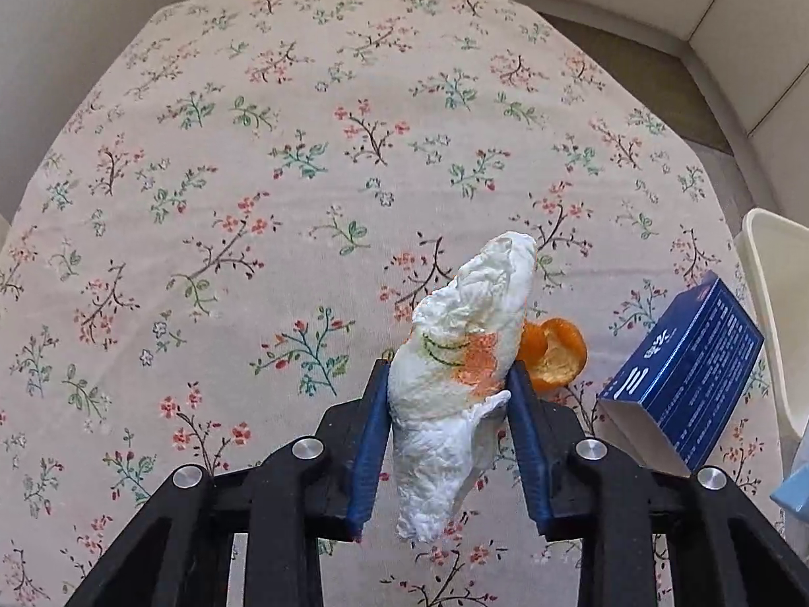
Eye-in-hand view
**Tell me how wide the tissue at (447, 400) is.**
33 millimetres

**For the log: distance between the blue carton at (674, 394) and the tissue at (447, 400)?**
144 millimetres

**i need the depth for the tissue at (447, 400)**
101 millimetres

